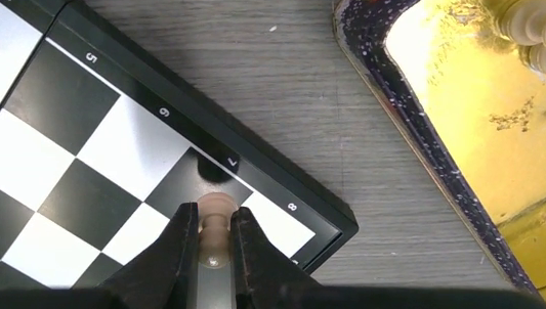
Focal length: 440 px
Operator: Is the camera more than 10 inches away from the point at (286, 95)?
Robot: no
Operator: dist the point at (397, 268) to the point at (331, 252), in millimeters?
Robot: The distance is about 46 millimeters.
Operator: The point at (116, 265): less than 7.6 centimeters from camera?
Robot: no
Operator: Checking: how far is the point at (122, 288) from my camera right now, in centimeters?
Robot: About 7.4 centimeters.
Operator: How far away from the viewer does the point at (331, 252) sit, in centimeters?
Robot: The point at (331, 252) sits about 19.1 centimeters away.
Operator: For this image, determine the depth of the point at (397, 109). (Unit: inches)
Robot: It's about 5.5 inches away.
